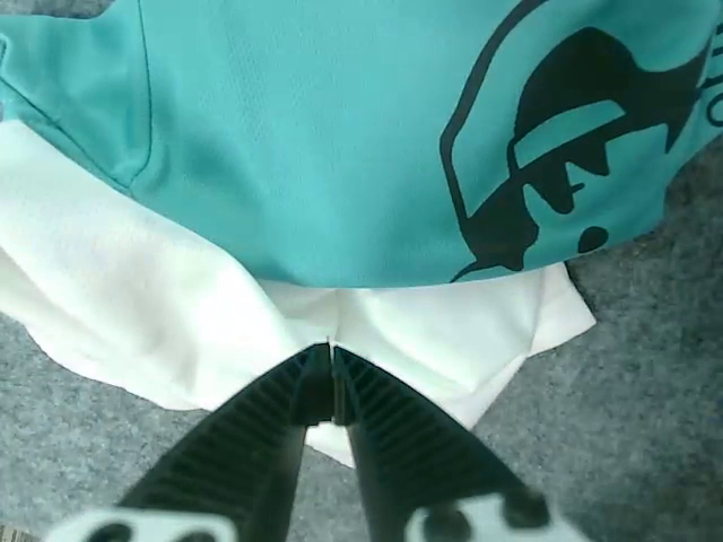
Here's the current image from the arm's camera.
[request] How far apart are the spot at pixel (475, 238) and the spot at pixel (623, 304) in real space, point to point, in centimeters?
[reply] A string stretched from the spot at pixel (475, 238) to the spot at pixel (623, 304) would measure 7.6 cm.
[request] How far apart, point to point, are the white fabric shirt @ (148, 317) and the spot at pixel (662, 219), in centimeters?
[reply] The white fabric shirt @ (148, 317) and the spot at pixel (662, 219) sit about 17.2 cm from each other.
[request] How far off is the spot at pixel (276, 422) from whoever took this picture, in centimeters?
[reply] Relative to the camera, the spot at pixel (276, 422) sits at a depth of 10.1 cm.
